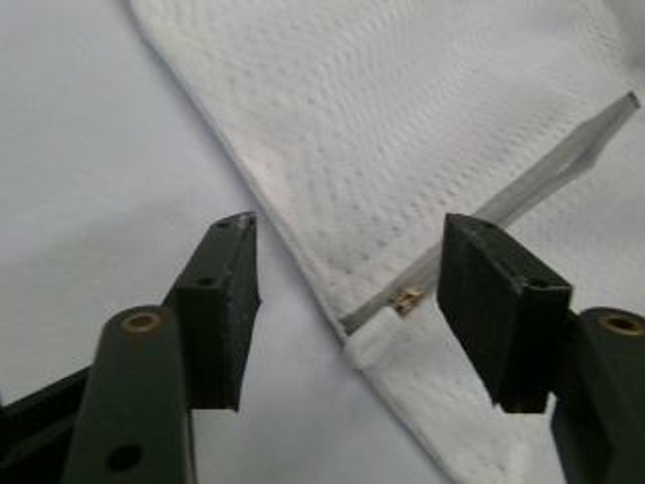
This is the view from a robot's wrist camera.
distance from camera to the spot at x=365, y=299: 0.147 metres.
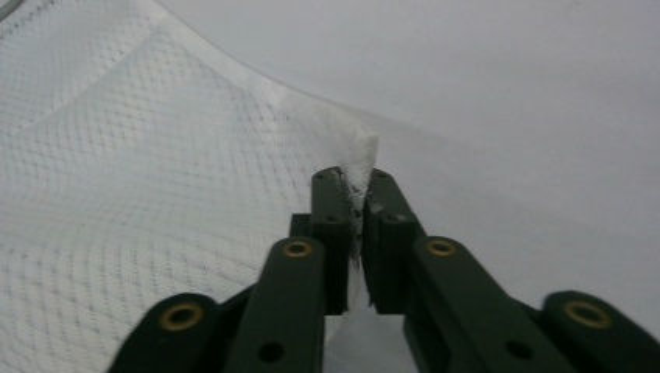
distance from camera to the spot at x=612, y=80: 0.137 metres.
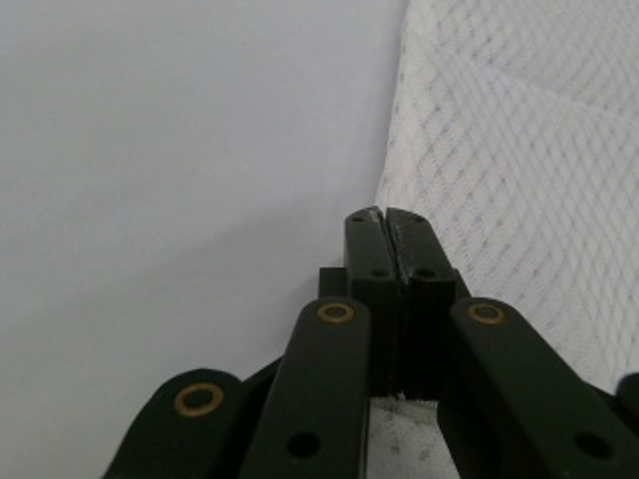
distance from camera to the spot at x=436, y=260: 0.084 metres.
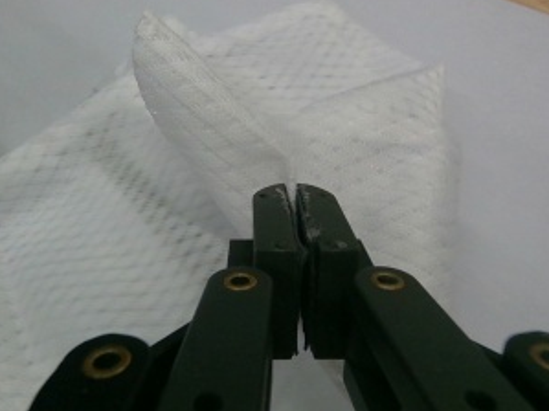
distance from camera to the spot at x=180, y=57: 0.151 metres.
